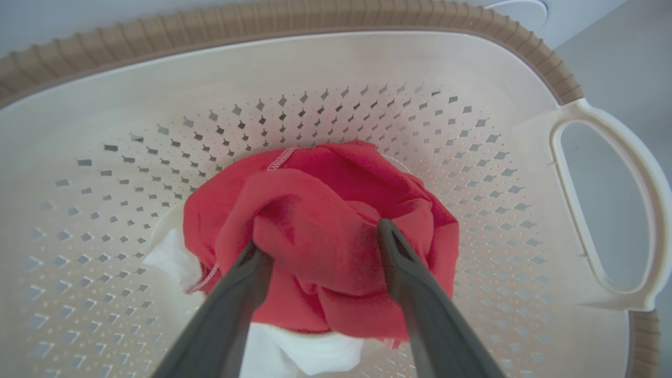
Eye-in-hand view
Which one is closer up, the surface at (x=157, y=341) or the surface at (x=541, y=149)? Reply in plain English.
=> When the surface at (x=157, y=341) and the surface at (x=541, y=149) are compared by distance to the camera, the closer is the surface at (x=541, y=149).
Roughly how far is the surface at (x=512, y=97) from the surface at (x=420, y=147) in the actual scene? No need to be exact. Reply in plain English.
=> The straight-line distance between the surface at (x=512, y=97) and the surface at (x=420, y=147) is 63 millimetres.
Find the real distance, not the image one, between the surface at (x=541, y=149) and the surface at (x=474, y=153). No need to be exact. Reply in plain English.
=> The vector from the surface at (x=541, y=149) to the surface at (x=474, y=153) has a length of 36 millimetres.
Could you tell me how far apart the surface at (x=565, y=177) and the surface at (x=157, y=341) really are? No need to be exact. Reply in plain English.
=> The 3D distance between the surface at (x=565, y=177) and the surface at (x=157, y=341) comes to 289 millimetres.
